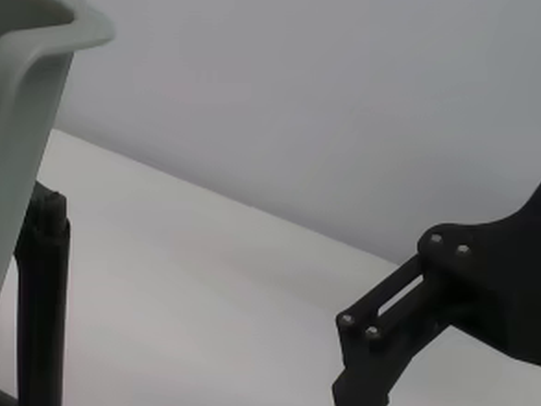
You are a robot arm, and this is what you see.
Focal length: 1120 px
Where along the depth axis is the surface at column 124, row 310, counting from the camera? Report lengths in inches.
23.0 in
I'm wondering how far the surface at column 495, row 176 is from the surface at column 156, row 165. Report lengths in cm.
25.3 cm
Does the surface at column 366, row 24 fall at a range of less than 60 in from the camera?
yes
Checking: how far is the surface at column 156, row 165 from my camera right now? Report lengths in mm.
856 mm
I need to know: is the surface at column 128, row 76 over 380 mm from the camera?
yes
